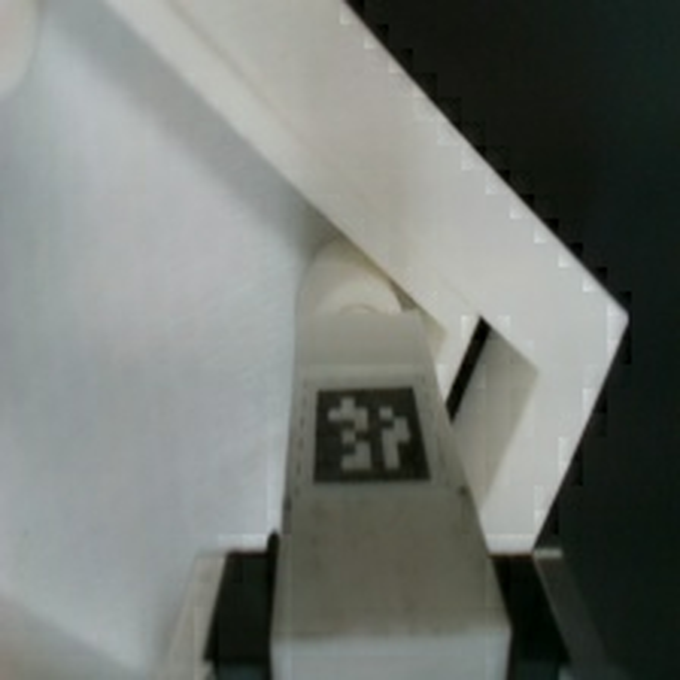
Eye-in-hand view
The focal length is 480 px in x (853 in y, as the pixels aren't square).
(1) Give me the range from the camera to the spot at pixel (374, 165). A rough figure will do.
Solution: 12 cm.
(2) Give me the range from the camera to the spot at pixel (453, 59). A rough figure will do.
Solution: 15 cm.
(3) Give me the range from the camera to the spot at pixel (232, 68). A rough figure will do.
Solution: 11 cm.
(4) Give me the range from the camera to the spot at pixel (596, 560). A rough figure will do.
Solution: 19 cm.
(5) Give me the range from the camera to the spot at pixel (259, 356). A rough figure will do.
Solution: 16 cm.
